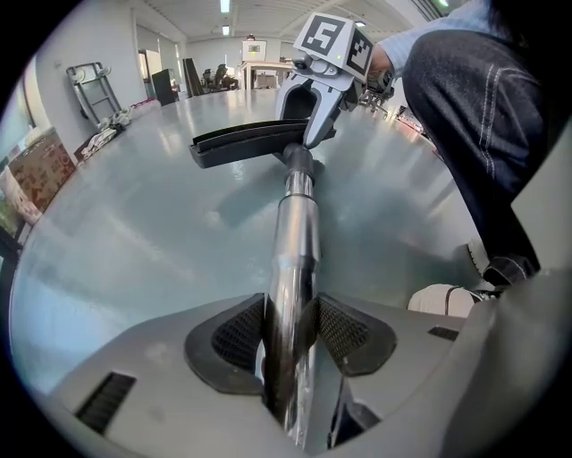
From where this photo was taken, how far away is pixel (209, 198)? 0.181 m.
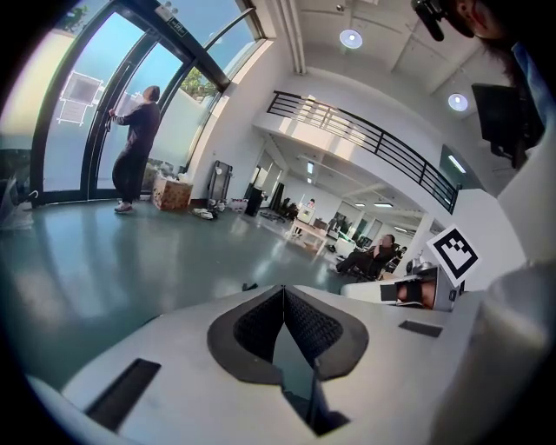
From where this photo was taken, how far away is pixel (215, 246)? 1.638 m.
